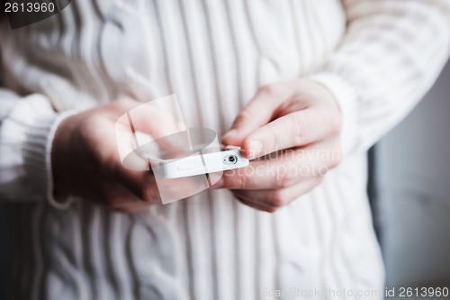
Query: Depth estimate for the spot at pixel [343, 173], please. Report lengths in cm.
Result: About 51.5 cm
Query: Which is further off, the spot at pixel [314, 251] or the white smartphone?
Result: The spot at pixel [314, 251]
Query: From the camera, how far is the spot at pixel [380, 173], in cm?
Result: About 54.1 cm
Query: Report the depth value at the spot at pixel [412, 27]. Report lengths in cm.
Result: About 49.7 cm
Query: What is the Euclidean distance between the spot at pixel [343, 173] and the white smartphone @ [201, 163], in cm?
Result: About 15.4 cm
